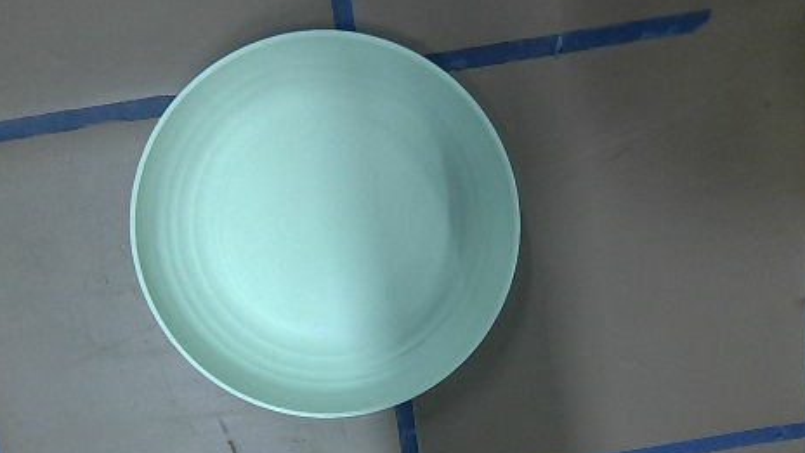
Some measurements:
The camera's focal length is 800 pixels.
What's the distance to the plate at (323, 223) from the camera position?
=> Around 43.2cm
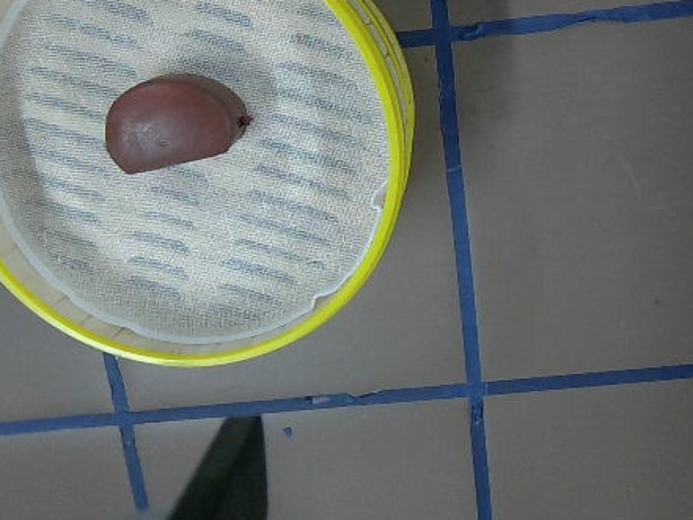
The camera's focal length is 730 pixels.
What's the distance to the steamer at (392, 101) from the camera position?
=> Around 33.6cm
